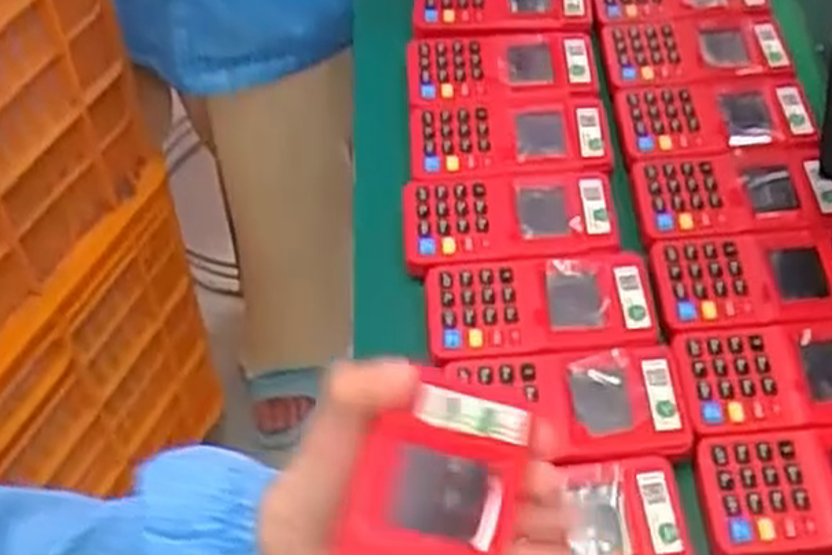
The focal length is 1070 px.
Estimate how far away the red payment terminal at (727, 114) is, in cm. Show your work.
Opposite edges: (617, 126), (811, 109)
Real size ≈ 12.4 cm
Size in the image = sqrt((811 - 617)^2 + (126 - 109)^2) = 195 px
Depth = focal length * real size / size in the image = 1070 * 12.4 / 195 = 68.0 cm
